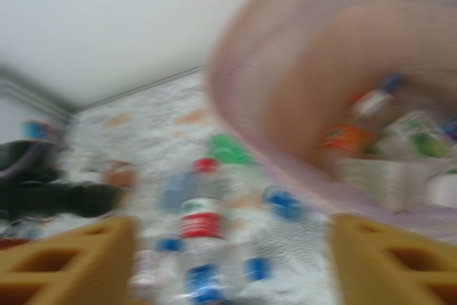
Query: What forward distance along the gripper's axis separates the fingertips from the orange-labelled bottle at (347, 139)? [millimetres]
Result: 297
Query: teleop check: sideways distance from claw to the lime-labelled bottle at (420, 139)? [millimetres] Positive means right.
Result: 218
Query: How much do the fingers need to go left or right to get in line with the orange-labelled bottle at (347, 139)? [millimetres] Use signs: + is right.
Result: 161
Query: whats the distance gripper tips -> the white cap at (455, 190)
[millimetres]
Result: 241
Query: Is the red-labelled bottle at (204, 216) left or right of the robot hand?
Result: left
